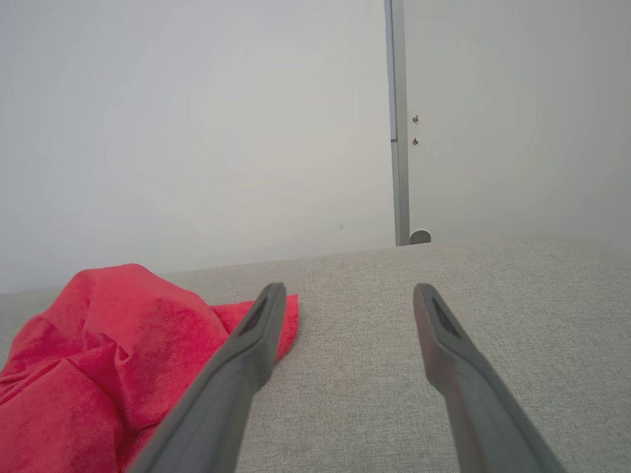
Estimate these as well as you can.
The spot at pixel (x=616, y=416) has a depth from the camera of 18 cm.
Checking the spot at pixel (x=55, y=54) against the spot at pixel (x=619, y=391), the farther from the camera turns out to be the spot at pixel (x=55, y=54).
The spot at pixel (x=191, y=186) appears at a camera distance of 57 cm.
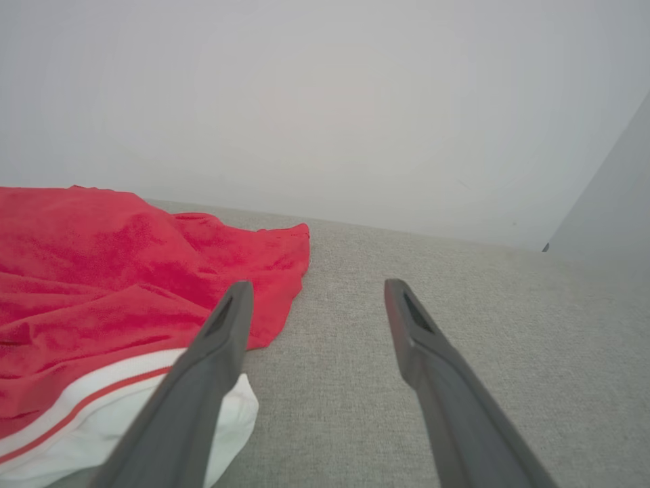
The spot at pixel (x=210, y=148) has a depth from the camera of 53 cm.
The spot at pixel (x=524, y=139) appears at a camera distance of 55 cm.
